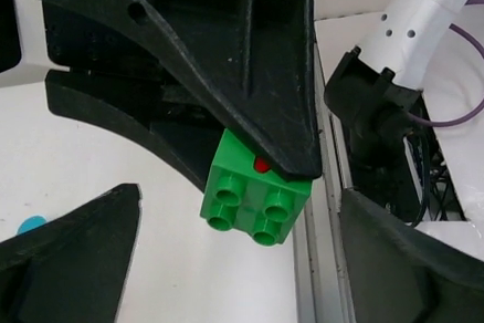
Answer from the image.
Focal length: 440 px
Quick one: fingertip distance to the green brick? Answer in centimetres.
0.9 centimetres
